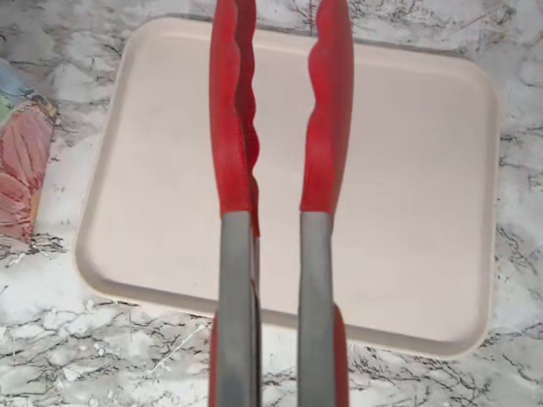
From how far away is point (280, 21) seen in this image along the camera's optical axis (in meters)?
0.399

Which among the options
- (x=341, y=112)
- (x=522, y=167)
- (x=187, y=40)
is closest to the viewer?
(x=341, y=112)

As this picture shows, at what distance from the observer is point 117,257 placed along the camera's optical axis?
0.345m

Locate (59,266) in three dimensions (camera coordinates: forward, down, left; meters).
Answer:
(0.347, 0.045, 0.164)

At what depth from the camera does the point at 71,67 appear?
1.287ft

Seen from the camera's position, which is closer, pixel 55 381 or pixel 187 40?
pixel 55 381

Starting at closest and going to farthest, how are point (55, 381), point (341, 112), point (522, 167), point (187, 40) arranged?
1. point (341, 112)
2. point (55, 381)
3. point (522, 167)
4. point (187, 40)

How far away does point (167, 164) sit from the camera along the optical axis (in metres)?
0.364

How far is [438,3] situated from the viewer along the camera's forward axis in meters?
0.400

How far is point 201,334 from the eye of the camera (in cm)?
33.0

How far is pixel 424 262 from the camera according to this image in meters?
0.338

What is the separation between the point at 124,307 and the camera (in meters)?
0.337

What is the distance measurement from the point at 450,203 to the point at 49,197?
1.039ft

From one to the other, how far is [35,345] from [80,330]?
0.034 metres

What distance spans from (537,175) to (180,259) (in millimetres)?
288

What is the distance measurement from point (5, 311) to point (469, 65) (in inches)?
15.98

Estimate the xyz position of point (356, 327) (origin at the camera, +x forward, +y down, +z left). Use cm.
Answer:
(32.7, 8.5, -6.2)

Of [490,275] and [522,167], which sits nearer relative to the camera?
[490,275]

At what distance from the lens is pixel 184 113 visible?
1.232 ft

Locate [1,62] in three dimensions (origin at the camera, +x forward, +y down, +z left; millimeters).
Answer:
(310, -89, 183)

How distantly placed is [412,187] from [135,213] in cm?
21.8

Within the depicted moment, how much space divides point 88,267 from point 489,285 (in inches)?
11.68

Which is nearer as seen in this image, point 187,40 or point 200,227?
point 200,227
